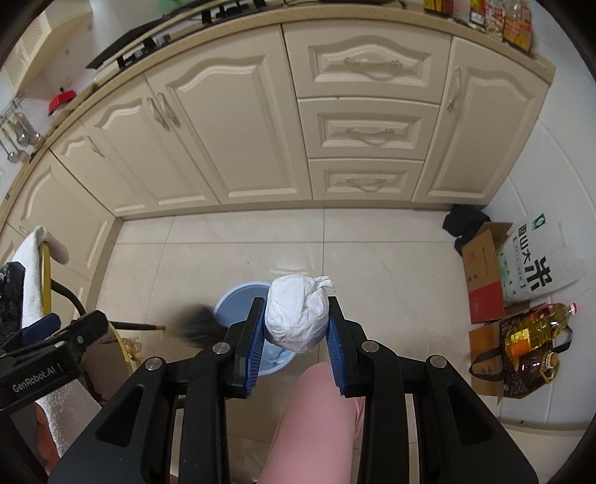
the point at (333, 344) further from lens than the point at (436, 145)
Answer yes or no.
no

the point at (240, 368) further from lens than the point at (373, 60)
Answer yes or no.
no

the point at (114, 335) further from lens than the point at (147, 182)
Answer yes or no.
no

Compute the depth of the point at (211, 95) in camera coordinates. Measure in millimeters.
about 495 mm

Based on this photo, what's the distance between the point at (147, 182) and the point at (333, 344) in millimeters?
about 1039 mm

